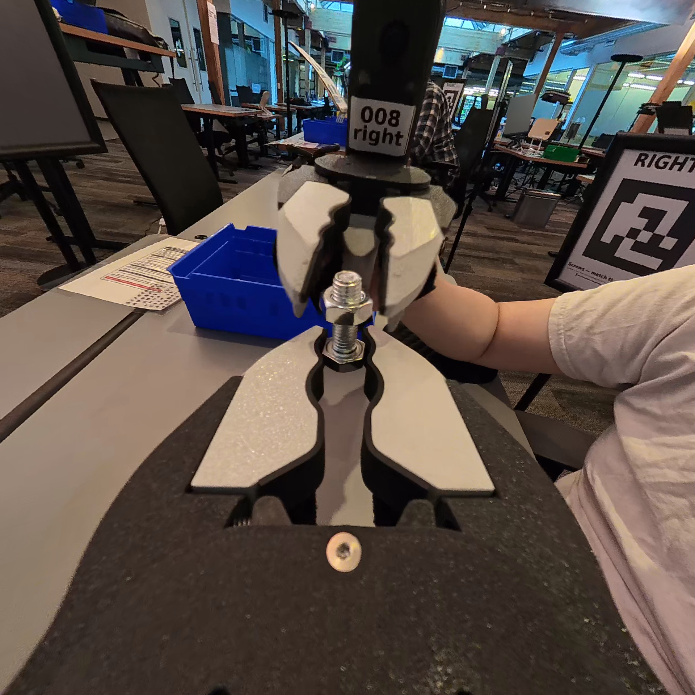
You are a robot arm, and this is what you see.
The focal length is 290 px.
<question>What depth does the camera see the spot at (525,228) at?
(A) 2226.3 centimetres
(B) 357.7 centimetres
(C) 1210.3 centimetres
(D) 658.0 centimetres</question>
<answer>B</answer>
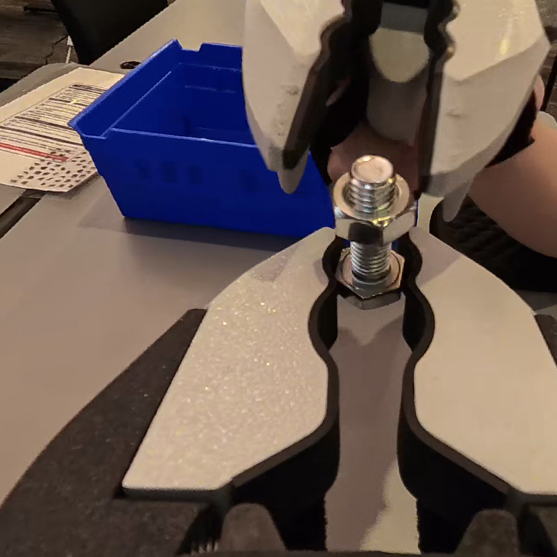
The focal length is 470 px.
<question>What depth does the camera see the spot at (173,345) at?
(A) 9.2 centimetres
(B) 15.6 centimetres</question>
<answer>A</answer>
